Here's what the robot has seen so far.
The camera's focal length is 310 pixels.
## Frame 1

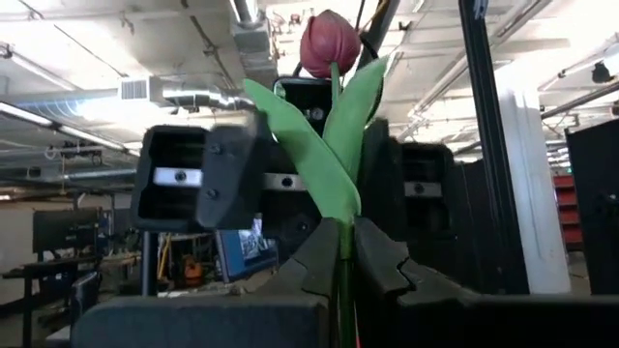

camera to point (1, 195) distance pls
14.5 ft
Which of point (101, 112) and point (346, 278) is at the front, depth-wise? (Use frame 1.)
point (346, 278)
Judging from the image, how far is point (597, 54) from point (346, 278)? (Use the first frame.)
16.4 ft
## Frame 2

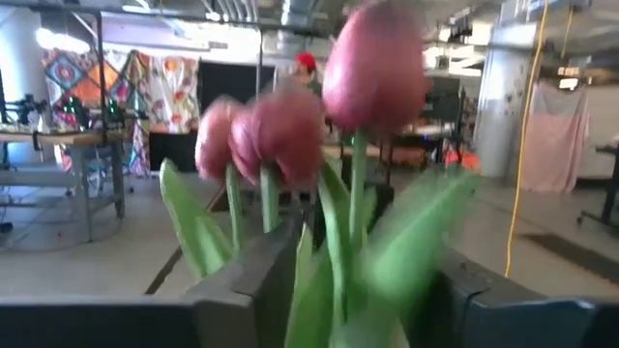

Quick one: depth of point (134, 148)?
14.7 ft
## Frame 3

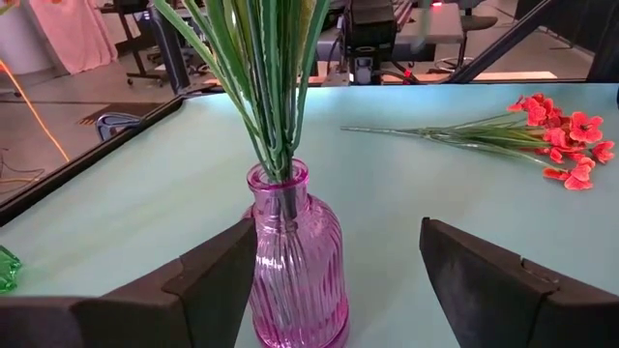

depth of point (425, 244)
0.3 ft
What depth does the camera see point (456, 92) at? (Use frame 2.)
8.7 ft
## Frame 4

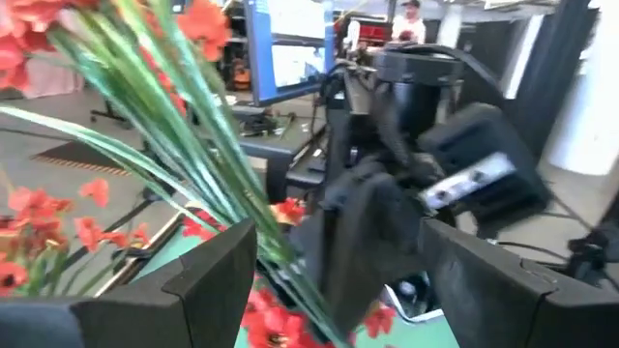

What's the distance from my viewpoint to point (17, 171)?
8.5 ft
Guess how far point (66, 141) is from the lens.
10.5 ft
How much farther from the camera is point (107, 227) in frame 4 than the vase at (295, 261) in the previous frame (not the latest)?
6.3 ft
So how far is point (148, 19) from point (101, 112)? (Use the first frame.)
4.6 ft
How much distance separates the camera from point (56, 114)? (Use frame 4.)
12.3 ft
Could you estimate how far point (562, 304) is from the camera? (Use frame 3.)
0.2 ft
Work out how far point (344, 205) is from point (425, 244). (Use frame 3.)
0.7 ft
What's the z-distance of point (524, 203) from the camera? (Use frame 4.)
0.6 ft
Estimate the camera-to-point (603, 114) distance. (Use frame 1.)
14.9 ft
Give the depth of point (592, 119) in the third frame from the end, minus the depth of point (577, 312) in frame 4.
14.1 ft
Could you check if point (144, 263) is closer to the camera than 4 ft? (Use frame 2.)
no
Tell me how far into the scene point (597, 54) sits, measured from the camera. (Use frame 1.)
11.7 ft
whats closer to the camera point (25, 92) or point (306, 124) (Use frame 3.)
point (306, 124)
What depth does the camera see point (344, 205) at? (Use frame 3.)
1.1 ft
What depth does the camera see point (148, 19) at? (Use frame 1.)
9.0 ft
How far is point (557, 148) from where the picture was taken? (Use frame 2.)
14.9 ft
